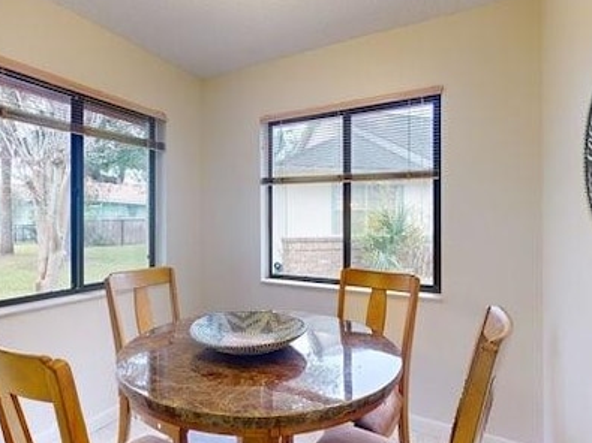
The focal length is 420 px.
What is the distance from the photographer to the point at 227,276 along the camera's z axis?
3197mm

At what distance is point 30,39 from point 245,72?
146cm

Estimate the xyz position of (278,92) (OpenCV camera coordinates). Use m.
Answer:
(-0.14, -0.93, 2.99)

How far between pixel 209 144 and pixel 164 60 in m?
0.69

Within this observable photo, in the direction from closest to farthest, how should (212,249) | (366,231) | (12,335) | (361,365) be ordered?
(361,365), (12,335), (366,231), (212,249)

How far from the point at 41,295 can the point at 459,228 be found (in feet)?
7.68

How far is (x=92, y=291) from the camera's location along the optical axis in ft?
8.06

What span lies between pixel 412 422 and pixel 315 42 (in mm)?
2431

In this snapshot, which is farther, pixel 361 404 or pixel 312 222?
pixel 312 222

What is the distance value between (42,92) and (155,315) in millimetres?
1572

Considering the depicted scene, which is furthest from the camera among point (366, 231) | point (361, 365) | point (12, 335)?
point (366, 231)

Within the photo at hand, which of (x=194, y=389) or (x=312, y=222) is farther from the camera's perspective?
(x=312, y=222)

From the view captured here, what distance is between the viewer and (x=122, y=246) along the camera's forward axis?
2705 mm

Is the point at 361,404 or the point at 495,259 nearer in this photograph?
the point at 361,404

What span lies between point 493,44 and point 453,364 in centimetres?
178

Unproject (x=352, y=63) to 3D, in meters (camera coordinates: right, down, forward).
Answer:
(0.36, -1.02, 2.71)

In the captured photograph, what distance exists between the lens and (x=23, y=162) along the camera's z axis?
211cm

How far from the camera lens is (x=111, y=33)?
251 cm

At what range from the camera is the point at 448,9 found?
7.77 ft

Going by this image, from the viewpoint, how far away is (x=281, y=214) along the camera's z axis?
3108mm

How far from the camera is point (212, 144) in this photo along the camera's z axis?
3.28m

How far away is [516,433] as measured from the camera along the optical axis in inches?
89.6

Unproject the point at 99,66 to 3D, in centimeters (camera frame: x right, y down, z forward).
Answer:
(-119, -94, 244)
